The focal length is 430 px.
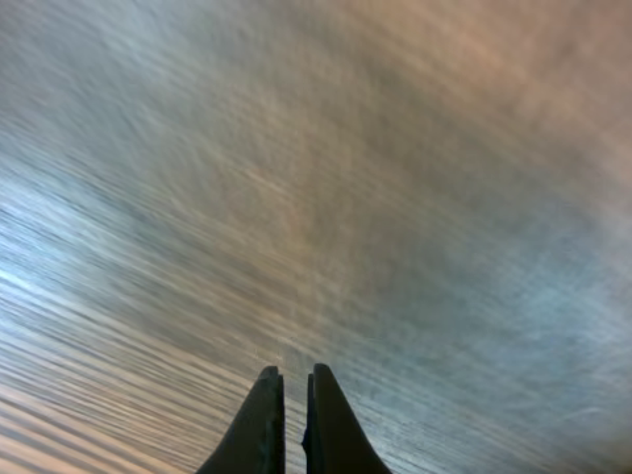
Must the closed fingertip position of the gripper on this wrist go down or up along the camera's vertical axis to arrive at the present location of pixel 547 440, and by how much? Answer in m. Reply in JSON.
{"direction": "down", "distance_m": 0.023}

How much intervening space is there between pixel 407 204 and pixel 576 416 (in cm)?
8.0

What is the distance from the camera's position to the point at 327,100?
90 mm

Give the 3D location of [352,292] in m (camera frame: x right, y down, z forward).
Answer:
(0.009, 0.014, 0.104)

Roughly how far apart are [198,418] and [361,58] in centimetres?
9.8

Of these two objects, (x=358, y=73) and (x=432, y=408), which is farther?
(x=432, y=408)

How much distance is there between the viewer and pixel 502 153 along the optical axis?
0.096m

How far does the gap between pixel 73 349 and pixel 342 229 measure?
74 mm

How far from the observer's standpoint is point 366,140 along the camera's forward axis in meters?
0.093

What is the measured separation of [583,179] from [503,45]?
0.036 metres

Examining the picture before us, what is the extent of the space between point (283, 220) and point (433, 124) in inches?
1.53

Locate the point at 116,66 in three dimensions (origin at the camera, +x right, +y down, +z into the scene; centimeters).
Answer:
(-4.1, -3.5, 8.5)

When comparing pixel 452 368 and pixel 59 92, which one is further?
pixel 452 368

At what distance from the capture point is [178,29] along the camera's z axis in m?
0.084

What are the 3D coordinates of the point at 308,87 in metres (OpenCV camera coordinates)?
(-0.002, -0.031, 0.089)

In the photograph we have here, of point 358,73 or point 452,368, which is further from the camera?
point 452,368

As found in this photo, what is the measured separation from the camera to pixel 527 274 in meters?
0.105

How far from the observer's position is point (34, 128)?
88 millimetres

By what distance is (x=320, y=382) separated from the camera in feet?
0.271

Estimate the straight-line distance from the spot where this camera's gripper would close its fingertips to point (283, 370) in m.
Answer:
0.015

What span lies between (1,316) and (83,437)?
4.0cm

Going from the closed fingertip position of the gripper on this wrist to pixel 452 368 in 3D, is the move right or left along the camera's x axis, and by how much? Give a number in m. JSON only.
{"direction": "right", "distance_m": 0.040}

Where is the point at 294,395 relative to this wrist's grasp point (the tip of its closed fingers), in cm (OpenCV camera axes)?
(-0.1, 0.8, 1.8)

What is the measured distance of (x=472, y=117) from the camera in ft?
0.306

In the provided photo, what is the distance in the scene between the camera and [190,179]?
93 millimetres
